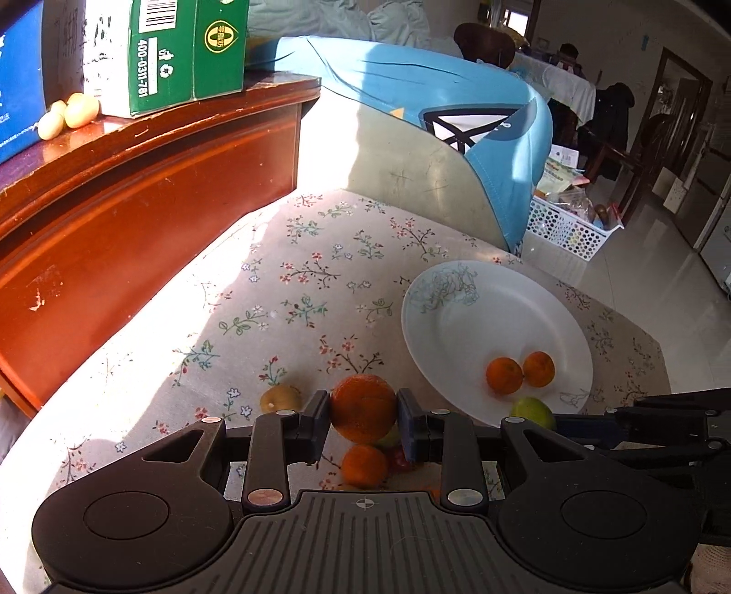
Need depth of the blue cushion near (411, 87) from the camera. (in centimetres)

approximately 33.2 centimetres

What's farther from the viewpoint: the white basket near (567, 229) or pixel (221, 348)?

the white basket near (567, 229)

closer to camera: pixel (526, 216) or pixel (611, 119)?

pixel (526, 216)

How far is pixel (242, 171) from pixel (221, 348)? (in centimetres)

approximately 20.9 centimetres

camera to pixel (116, 232) longer than camera to pixel (242, 171)? (yes/no)

no

distance from camera to pixel (258, 140)? (in centimetres)

approximately 34.1 centimetres

